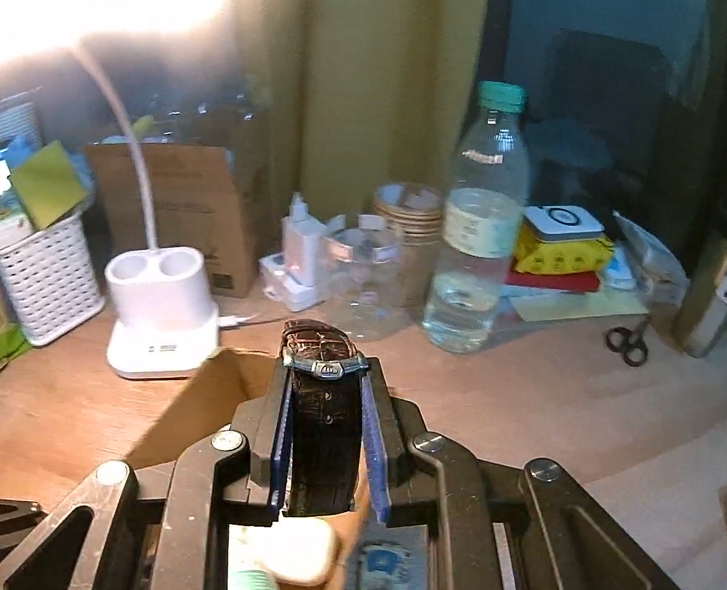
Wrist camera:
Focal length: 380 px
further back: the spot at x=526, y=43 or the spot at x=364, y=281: The spot at x=526, y=43.
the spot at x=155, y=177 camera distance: 29.1cm.
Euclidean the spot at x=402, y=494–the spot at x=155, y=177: 32.4cm.
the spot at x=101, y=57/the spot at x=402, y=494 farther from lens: The spot at x=101, y=57.
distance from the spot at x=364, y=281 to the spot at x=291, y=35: 26.6cm.
